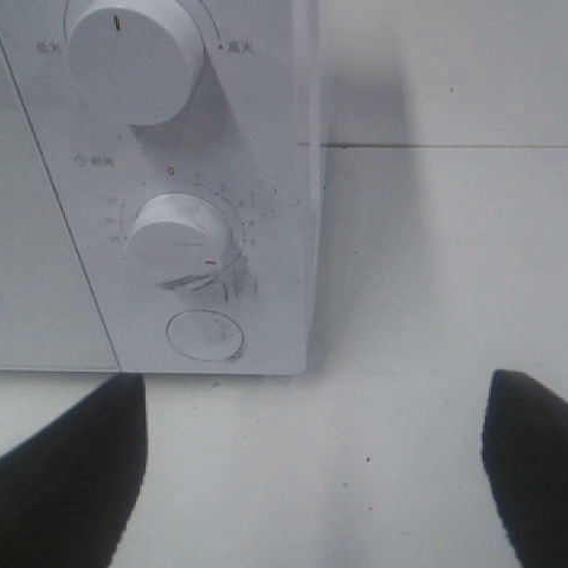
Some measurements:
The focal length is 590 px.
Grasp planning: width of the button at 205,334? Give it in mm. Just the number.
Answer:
36
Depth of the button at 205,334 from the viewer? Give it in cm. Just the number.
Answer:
27.7
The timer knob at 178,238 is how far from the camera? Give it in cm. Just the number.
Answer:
21.8
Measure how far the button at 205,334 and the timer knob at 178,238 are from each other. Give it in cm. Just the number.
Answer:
7.3
